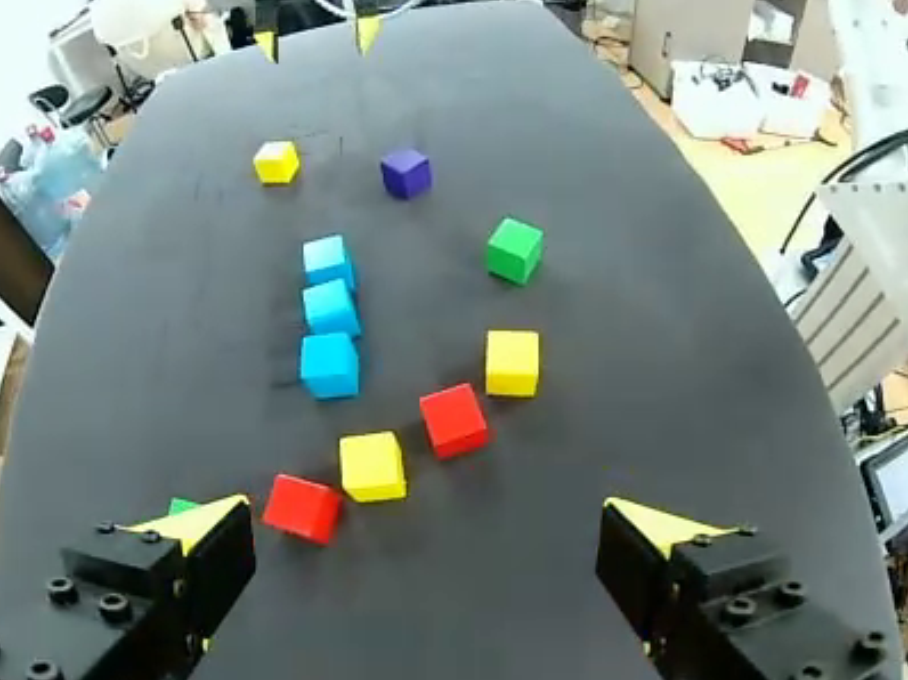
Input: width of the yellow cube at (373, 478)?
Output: 1.3 inches
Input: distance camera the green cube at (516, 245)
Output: 12.8 inches
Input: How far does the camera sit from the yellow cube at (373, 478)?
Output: 9.7 inches
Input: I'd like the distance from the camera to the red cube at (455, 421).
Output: 10.3 inches
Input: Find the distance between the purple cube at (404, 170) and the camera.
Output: 15.1 inches
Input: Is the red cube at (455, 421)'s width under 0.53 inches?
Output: No
